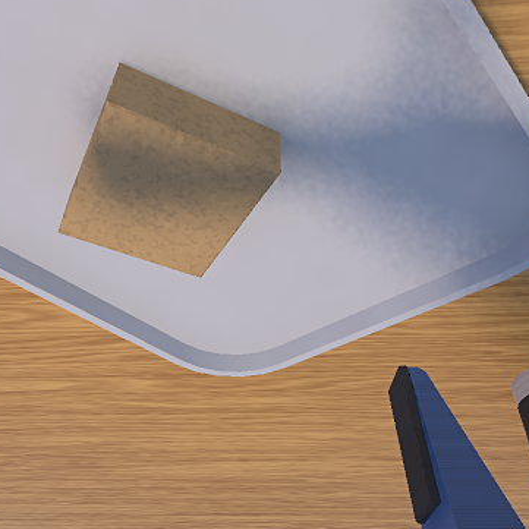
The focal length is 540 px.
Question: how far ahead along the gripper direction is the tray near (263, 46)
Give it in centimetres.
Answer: Estimated 11.4 cm.

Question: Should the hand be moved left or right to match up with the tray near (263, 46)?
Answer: Right for the tray near (263, 46).

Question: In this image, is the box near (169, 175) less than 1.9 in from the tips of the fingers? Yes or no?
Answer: no

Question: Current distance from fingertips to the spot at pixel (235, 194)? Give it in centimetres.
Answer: About 9.9 cm from the spot at pixel (235, 194).

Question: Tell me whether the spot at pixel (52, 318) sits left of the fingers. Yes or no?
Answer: yes

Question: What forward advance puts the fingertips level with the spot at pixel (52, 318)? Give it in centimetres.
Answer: Around 13.0 cm forward.

